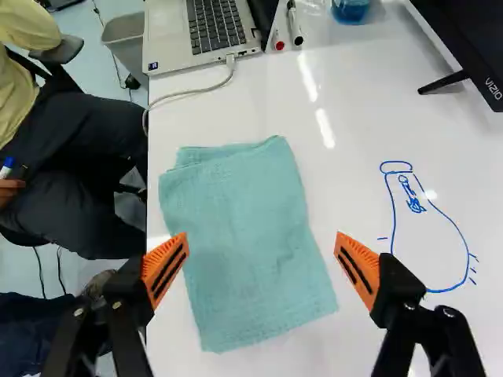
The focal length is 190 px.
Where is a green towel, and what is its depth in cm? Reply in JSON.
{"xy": [247, 243], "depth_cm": 22.3}
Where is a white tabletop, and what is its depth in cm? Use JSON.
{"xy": [354, 118], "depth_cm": 29.1}
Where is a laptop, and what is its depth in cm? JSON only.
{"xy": [209, 35], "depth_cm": 35.7}
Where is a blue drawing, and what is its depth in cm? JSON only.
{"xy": [414, 206], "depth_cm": 24.2}
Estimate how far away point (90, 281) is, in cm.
93.0
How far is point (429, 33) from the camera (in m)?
0.339
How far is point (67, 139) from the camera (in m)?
0.516
